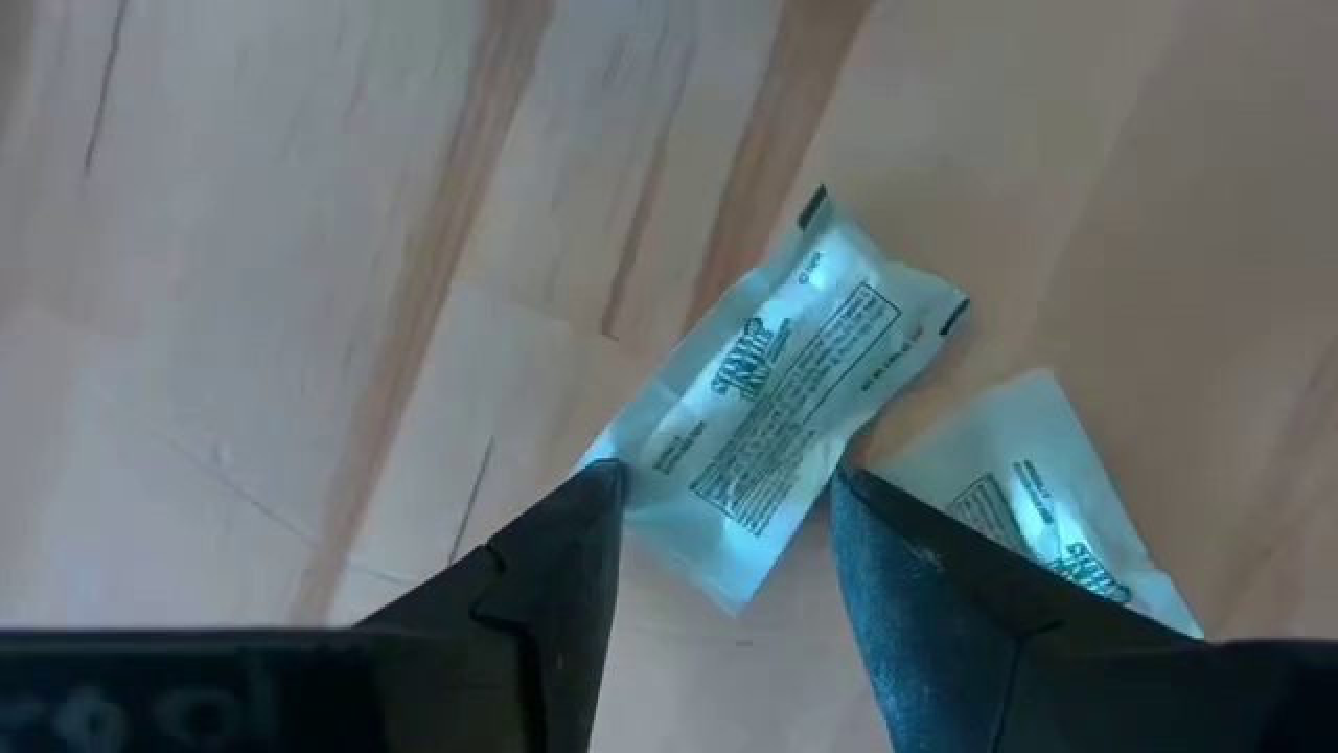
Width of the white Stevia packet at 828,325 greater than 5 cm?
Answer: No.
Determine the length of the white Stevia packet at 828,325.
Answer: The longest visible dimension of the white Stevia packet at 828,325 is 6.0 cm.
